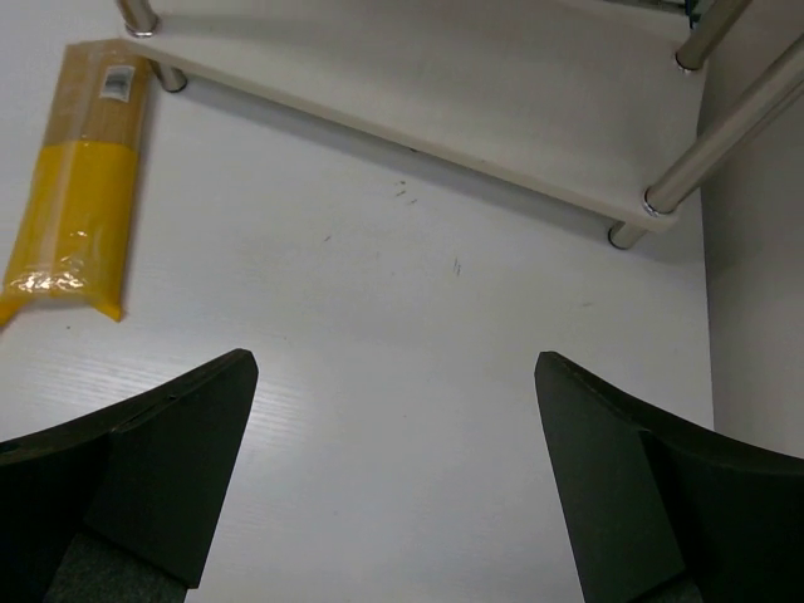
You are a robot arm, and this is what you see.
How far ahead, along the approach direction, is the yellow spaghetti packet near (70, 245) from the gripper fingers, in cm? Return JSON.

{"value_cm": 20.3}

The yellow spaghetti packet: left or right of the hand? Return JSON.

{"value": "left"}

